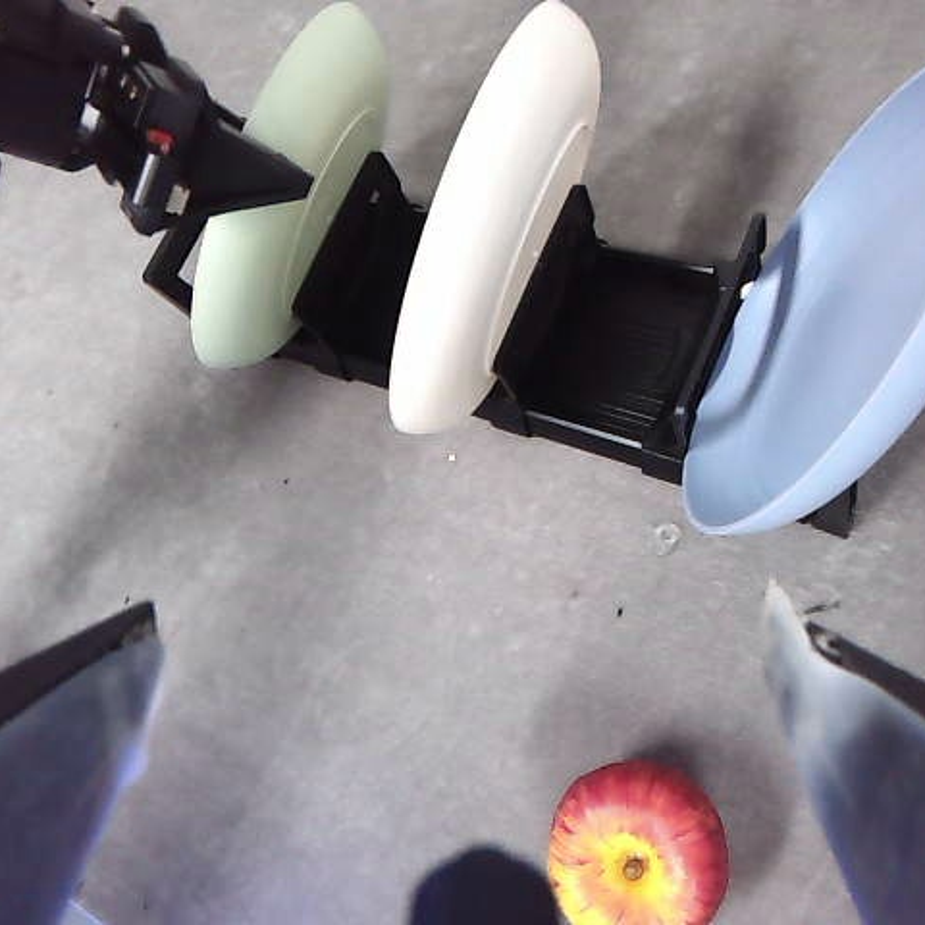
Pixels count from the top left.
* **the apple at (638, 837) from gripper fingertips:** 23.6 cm
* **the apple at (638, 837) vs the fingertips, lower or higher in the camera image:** lower
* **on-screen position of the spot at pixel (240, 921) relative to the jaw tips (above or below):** below
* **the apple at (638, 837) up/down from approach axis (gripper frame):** down by 18.0 cm
